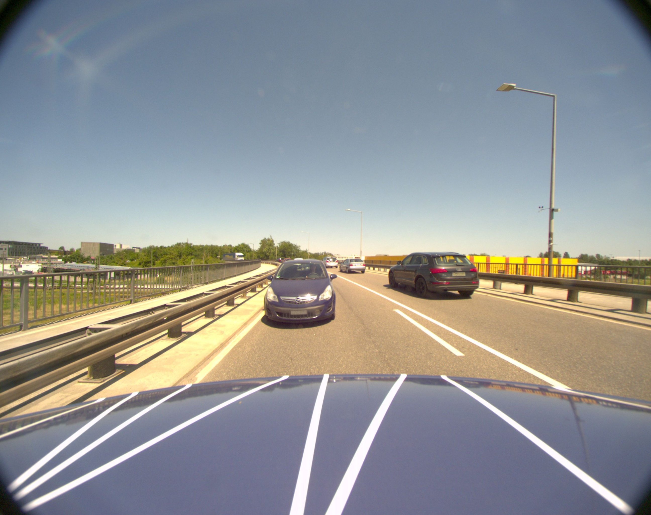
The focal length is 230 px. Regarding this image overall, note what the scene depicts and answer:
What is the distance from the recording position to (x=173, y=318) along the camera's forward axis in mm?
3623

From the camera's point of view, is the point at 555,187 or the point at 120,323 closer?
the point at 120,323

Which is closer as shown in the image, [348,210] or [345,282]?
[345,282]

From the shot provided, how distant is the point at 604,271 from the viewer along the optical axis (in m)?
7.94

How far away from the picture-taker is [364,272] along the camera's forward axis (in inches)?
817

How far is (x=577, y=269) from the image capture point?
874cm

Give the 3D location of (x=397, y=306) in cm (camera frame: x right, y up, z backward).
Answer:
(232, -152, -751)

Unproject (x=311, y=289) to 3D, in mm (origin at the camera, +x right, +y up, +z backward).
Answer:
(-372, -688, -5411)

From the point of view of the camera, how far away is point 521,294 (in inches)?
348

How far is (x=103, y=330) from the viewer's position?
4.71 meters

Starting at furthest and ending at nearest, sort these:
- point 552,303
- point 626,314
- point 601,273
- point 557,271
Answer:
point 557,271 → point 601,273 → point 552,303 → point 626,314

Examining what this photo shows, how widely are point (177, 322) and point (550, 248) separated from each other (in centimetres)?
1376

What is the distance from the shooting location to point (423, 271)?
8.13 meters

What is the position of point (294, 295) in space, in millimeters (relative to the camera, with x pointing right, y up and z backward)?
(-723, -781, -5073)

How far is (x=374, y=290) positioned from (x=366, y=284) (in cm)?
217

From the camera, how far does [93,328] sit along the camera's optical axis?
4.80 metres

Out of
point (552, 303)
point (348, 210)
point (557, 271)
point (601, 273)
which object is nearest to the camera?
point (552, 303)

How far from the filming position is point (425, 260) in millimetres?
8522

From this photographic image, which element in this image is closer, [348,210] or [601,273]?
[601,273]

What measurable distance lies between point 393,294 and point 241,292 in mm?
6136

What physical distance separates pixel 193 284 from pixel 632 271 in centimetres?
1565

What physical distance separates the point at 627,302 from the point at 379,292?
22.7ft

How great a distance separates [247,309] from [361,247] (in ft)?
97.5
